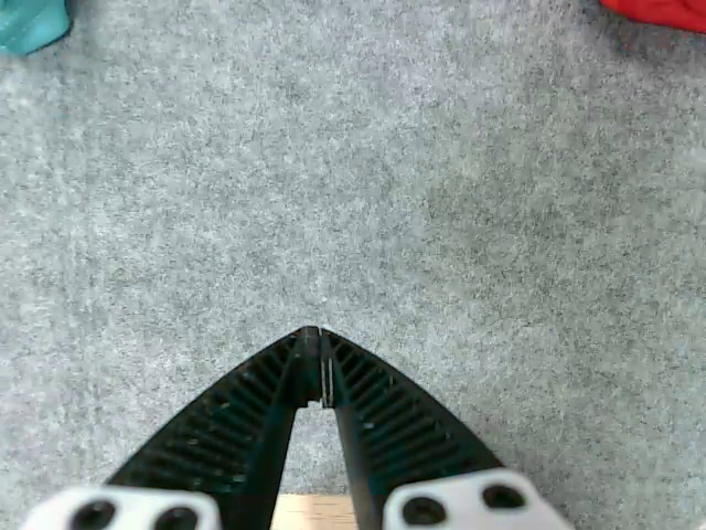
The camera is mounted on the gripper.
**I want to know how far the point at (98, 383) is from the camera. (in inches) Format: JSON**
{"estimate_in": 8.3}

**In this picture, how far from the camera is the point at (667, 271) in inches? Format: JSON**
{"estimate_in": 8.2}

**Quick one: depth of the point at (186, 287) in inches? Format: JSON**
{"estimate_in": 8.2}

